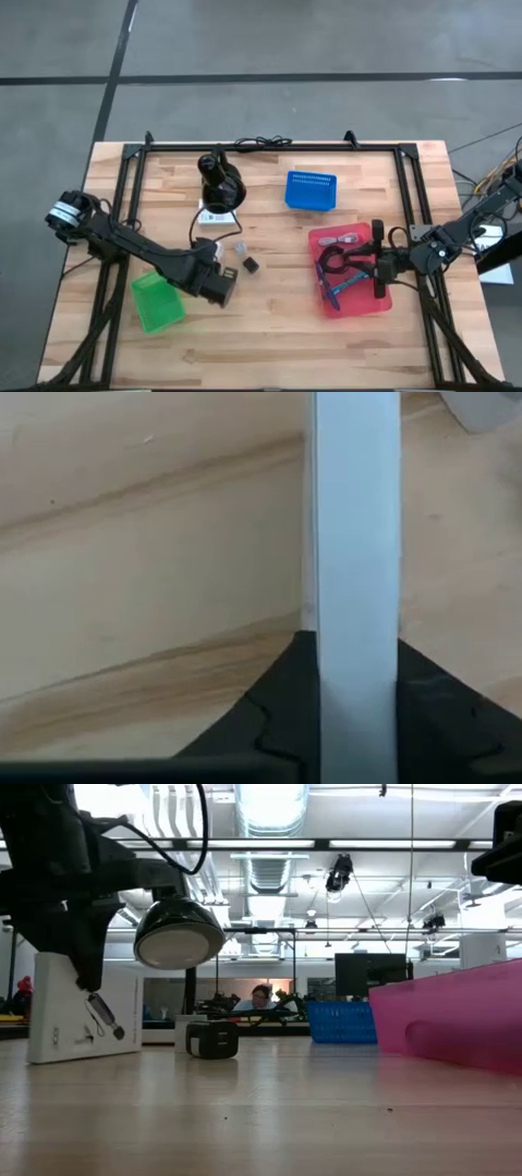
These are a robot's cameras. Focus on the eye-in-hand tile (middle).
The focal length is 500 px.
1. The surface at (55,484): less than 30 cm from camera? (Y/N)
Y
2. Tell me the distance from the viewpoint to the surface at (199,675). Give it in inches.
6.8 in
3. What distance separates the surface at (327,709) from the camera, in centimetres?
8.3 cm
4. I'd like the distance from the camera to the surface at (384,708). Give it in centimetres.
8.3 cm
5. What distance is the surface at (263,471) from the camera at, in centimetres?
17.2 cm
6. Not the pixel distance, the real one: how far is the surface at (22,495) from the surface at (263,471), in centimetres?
8.2 cm
